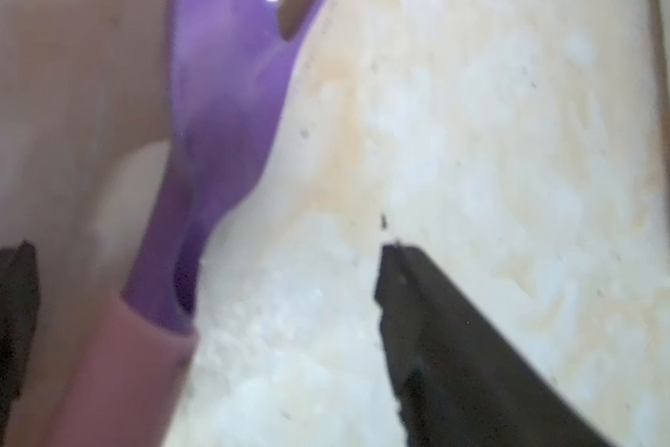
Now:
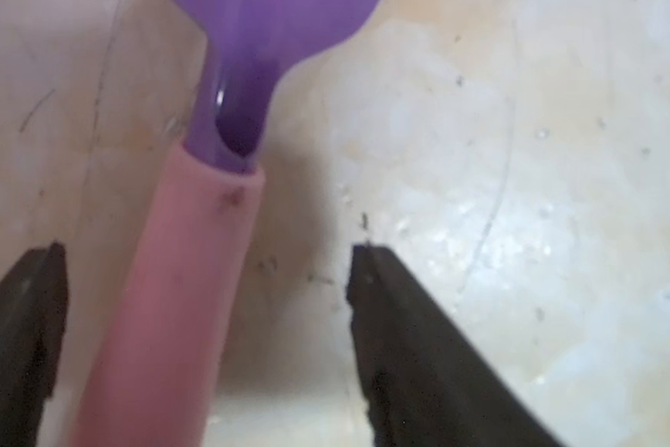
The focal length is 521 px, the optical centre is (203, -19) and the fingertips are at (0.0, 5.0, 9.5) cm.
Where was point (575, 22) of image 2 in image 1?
[426, 202]
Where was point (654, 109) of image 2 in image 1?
[470, 266]
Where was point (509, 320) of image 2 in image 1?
out of view
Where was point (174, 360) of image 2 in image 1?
out of view
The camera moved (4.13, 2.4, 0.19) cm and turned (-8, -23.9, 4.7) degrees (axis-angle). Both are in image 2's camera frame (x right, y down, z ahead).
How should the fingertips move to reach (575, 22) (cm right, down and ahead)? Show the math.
Same point in image 1: (426, 202)
Lens distortion: small
With the camera's turn undone = (426, 202) rotated by (8, 23.9, -4.7) degrees = (760, 145)
Disparity in x = 760 − 575 = 185 px
Pixels from centre = 760 − 203 = 557 px
Depth = (focal length × move right − pixels from centre × move ahead) / disparity = (521 × 4.13 − 557 × 0.19) / 185 = (2151.73 − 105.83) / 185 = 2045.9 / 185 = 11.1 cm
Right of the camera = (x − centre x) × depth / focal length = (575 − 203) × 11.1 / 521 = 7.9 cm
Down from the camera = (y − centre y) × depth / focal length = (22 − (-19)) × 11.1 / 521 = 0.9 cm
From the fingertips = (right, down, depth) − fingertips = (7.9, 0.9, 11.1) − (0.0, 5.0, 9.5) = (7.9, -4.1, 1.6) cm
Would closing now pinch that exact spot? no
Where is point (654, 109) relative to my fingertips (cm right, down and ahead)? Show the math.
Same point in image 1: (470, 266)
Lens distortion: small
With the camera's turn undone = (470, 266) rotated by (8, 23.9, -4.7) degrees = (836, 229)
Disparity in x = 836 − 654 = 182 px
Pixels from centre = 836 − 203 = 633 px
Depth = (focal length × move right − pixels from centre × move ahead) / disparity = (521 × 4.13 − 633 × 0.19) / 182 = (2151.73 − 120.27) / 182 = 2031.46 / 182 = 11.2 cm
Right of the camera ≈ 9.7 cm
Down from the camera ≈ 2.6 cm
From the fingertips = (right, down, depth) − fingertips = (9.7, 2.6, 11.2) − (0.0, 5.0, 9.5) = (9.7, -2.4, 1.7) cm
Would closing now pinch that exact spot? no
